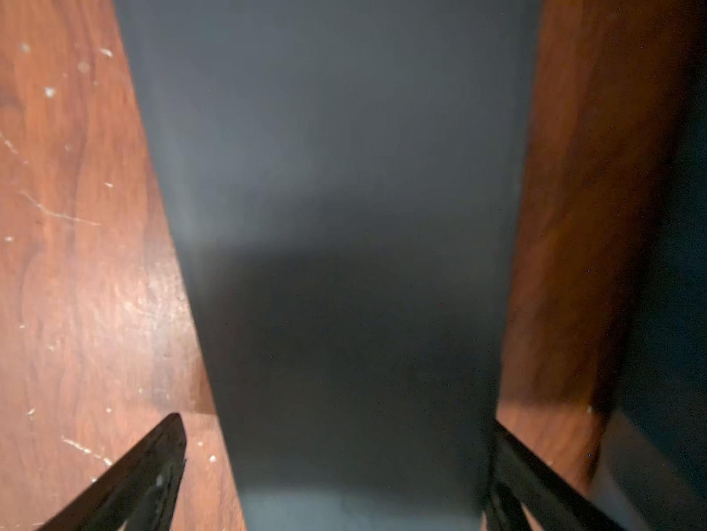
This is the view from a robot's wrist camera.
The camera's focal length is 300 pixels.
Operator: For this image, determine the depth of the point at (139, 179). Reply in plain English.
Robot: Somewhere near 72 mm.
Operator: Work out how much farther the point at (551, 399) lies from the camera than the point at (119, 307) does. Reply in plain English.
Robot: Looks like 30 mm.
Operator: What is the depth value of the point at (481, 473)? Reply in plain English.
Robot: About 82 mm from the camera.
